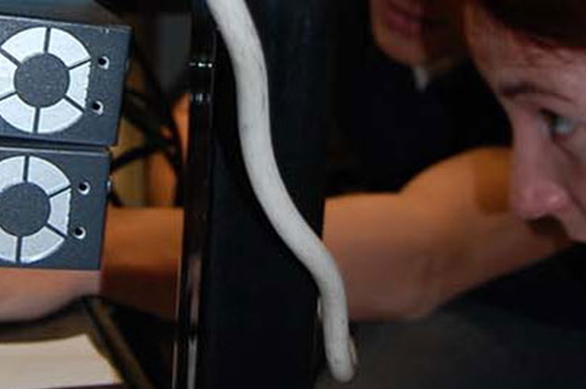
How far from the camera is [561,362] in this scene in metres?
1.46

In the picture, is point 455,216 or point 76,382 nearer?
point 76,382

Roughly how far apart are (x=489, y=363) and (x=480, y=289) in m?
0.10

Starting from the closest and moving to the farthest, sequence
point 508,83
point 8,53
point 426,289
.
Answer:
1. point 8,53
2. point 508,83
3. point 426,289

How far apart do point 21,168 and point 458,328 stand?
1092 mm

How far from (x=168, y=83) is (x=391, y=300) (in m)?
1.42

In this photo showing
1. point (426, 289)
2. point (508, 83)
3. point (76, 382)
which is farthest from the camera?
point (426, 289)

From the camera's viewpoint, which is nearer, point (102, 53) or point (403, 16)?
point (102, 53)

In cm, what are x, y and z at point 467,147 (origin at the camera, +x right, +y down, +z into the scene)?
(18, -5, 154)

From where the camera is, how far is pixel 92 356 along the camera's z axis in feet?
2.48

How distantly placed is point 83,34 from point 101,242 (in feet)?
0.24

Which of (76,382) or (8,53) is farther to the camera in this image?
(76,382)

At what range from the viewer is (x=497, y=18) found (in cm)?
92

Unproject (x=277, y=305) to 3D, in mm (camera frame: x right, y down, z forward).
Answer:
(-5, 34, 460)

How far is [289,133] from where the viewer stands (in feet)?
1.44

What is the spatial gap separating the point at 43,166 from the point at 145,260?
18.7 inches

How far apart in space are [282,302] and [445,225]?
0.83 metres

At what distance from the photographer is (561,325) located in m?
1.49

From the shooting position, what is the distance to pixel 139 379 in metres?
0.72

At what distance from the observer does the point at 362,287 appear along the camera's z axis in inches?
48.0

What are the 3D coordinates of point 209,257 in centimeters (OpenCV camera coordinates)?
(-3, 2, 45)

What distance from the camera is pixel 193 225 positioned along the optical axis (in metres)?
0.47

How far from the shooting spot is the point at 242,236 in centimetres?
45
